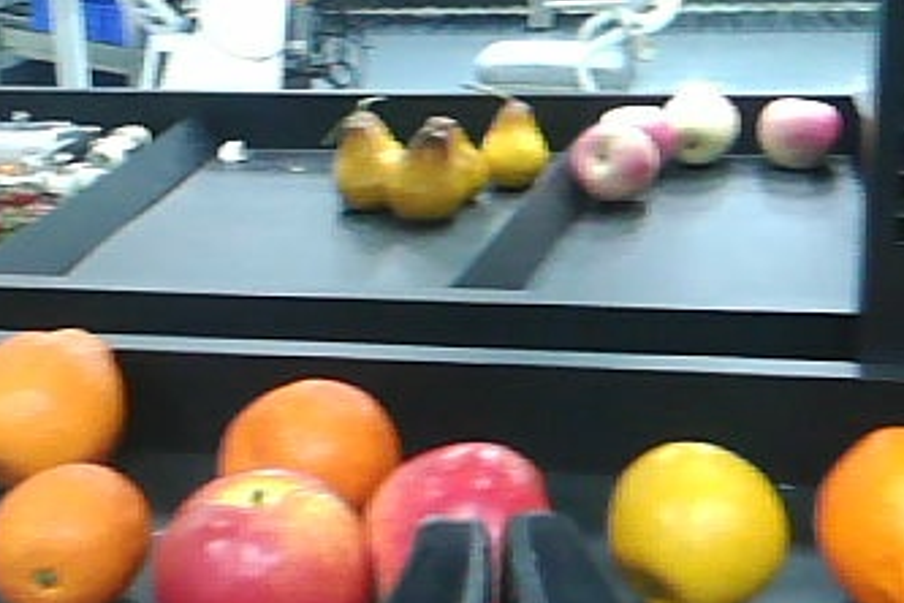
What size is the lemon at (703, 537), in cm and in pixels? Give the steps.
Physical size ≈ 8.0 cm
Opposite edges: (637, 460), (752, 594)
Size in pixels = sqrt((752 - 637)^2 + (594 - 460)^2) = 177 px
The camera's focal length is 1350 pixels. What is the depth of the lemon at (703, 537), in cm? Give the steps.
Distance from the camera = focal length * physical size / size in pixels = 1350 * 8.0 / 177 = 61.0 cm
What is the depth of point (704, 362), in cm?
77.6
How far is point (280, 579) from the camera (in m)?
0.56
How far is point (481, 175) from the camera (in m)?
1.35
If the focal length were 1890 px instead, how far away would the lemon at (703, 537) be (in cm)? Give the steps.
Distance from the camera = focal length * physical size / size in pixels = 1890 * 8.0 / 177 = 85.4 cm
